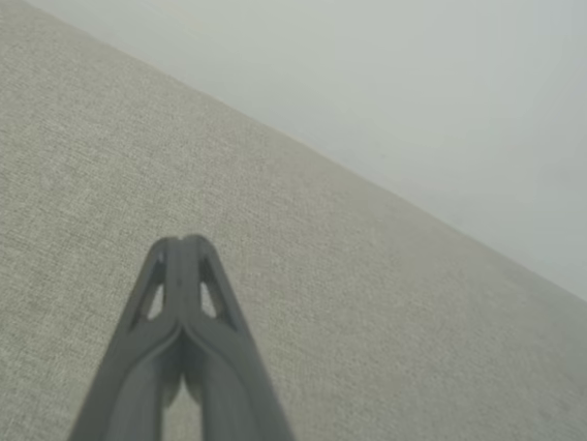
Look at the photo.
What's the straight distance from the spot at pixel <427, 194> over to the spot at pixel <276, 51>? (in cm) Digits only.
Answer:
30.8
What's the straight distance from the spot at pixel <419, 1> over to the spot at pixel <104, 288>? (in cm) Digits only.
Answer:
54.5
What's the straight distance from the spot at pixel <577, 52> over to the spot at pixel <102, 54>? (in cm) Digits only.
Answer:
57.1
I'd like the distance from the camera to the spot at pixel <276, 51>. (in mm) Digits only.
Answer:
645
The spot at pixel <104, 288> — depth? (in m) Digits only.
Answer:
0.226
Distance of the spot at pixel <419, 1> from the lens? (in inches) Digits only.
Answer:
24.6
